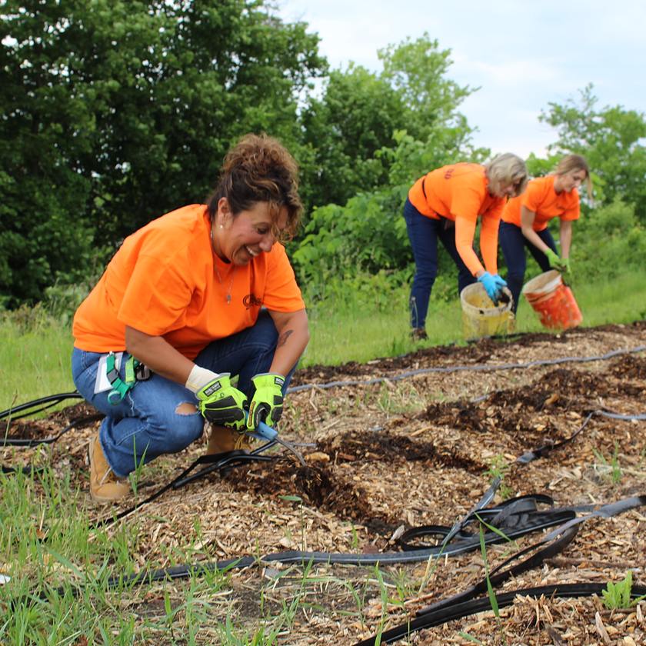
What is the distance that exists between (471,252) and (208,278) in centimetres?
297

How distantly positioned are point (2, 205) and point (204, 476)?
36.3 ft

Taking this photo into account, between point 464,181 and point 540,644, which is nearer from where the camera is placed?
point 540,644

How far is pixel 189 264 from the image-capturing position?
8.02ft

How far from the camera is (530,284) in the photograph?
6.59 metres

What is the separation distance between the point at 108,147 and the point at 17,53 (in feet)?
11.5

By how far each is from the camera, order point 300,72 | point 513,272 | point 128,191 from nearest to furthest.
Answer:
point 513,272 < point 128,191 < point 300,72

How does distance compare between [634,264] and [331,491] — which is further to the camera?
[634,264]

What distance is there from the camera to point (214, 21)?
1642cm

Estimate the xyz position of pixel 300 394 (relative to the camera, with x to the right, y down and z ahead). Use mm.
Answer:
(-124, 388, 3951)

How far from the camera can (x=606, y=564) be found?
186 centimetres

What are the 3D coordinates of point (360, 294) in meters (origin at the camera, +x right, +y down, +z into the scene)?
(0.44, -0.33, 8.48)

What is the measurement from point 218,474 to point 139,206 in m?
15.6

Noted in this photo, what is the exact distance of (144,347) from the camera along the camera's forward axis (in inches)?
96.9

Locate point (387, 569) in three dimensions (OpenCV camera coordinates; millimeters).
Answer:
(183, 694, 2041)

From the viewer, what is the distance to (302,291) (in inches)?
444

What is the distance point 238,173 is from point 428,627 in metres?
1.51

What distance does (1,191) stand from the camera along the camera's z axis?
12.6 meters

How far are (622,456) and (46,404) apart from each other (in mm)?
2895

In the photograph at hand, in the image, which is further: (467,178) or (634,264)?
(634,264)

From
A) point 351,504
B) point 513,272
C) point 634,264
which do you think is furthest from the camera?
point 634,264

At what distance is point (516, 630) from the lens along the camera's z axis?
156 centimetres

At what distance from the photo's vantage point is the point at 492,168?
5.07m
